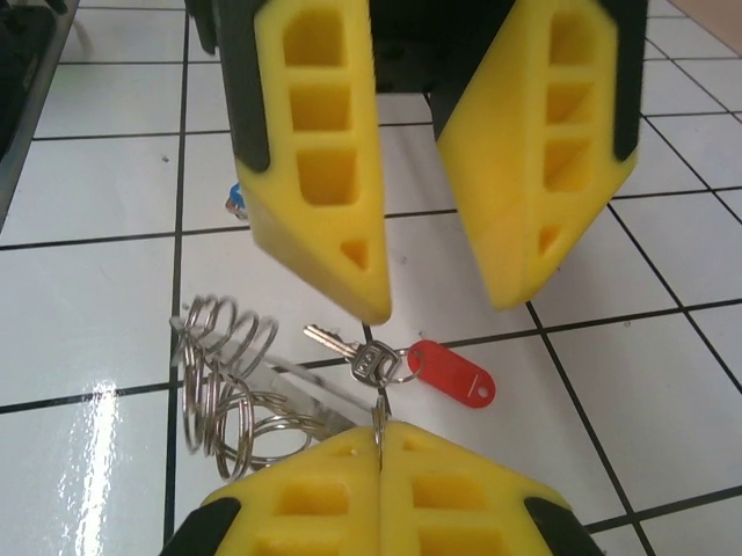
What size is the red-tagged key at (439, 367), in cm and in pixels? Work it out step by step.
Physical size ≈ 4.9 cm
Edge pixels: (409, 350), (493, 397)
Size in the image = √((493 - 409)² + (397 - 350)²) = 96 px
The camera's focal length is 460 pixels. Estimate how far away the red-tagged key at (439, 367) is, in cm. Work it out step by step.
Distance from the camera = focal length · physical size / size in the image = 460 · 4.9 / 96 = 23.5 cm
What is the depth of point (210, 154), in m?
0.323
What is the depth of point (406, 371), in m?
0.239
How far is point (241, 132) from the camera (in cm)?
7.8
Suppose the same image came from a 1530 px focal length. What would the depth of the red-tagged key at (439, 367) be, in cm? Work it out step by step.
Distance from the camera = focal length · physical size / size in the image = 1530 · 4.9 / 96 = 78.1 cm
